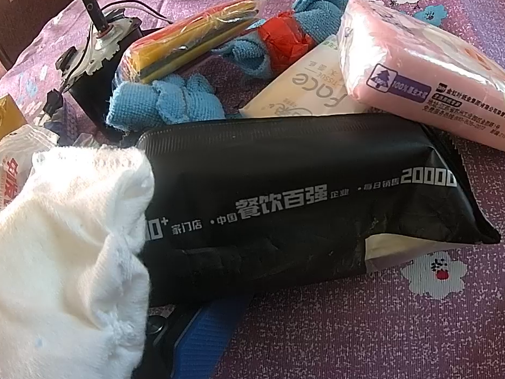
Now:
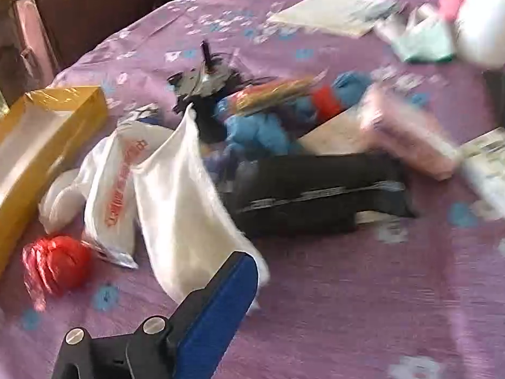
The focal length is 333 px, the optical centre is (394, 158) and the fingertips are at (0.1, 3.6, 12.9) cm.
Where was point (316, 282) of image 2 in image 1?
out of view
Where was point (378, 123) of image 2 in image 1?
[377, 61]
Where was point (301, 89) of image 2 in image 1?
[237, 21]
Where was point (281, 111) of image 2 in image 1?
[209, 66]
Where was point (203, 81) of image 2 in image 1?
[95, 51]
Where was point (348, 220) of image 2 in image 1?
[351, 255]
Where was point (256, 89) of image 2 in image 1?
[156, 36]
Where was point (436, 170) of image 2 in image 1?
[504, 136]
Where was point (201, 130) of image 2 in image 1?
[100, 122]
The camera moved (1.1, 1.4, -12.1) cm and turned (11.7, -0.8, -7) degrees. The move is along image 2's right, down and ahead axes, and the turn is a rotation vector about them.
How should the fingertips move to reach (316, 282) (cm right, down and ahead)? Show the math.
Match in image 1: out of view, so can't triangulate
Estimated depth ≈ 18.8 cm
Right of the camera ≈ -4.7 cm
Down from the camera ≈ 7.5 cm
From the fingertips = (right, down, depth) - fingertips = (-4.7, 7.5, 18.8) - (0.1, 3.6, 12.9) = (-4.8, 3.9, 5.9) cm
Is that point where the fingertips would close? no
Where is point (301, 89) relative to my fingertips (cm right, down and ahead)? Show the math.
Match in image 1: (237, 21)
Lens distortion: too large to triangulate
Estimated depth ≈ 27.8 cm
Right of the camera ≈ -8.1 cm
Down from the camera ≈ -6.0 cm
From the fingertips = (right, down, depth) - fingertips = (-8.1, -6.0, 27.8) - (0.1, 3.6, 12.9) = (-8.2, -9.6, 14.9) cm
Is that point where the fingertips would close? no
